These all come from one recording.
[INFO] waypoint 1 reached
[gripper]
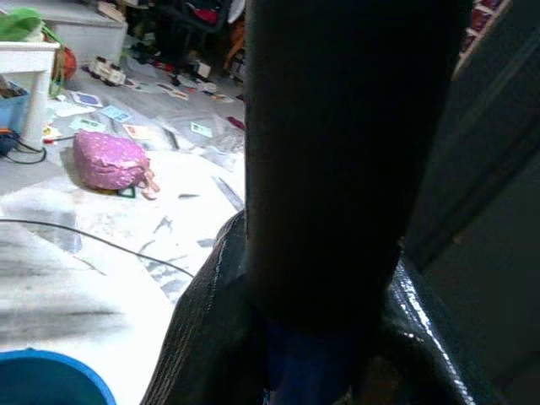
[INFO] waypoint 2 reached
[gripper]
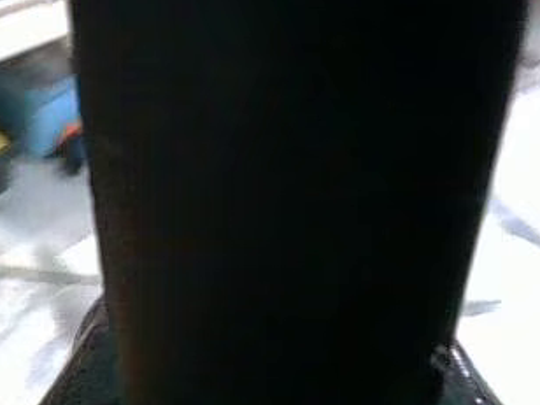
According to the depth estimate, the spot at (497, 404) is 0.071 m from the camera.
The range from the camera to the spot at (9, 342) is 1.009 m.
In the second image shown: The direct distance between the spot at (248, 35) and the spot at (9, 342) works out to 1.051 m.
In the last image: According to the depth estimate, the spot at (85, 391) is 0.063 m from the camera.
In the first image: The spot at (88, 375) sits 0.535 m from the camera.
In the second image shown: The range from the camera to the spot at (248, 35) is 0.055 m.
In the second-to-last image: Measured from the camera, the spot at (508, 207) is 0.360 m away.
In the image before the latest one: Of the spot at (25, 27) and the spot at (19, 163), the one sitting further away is the spot at (19, 163).
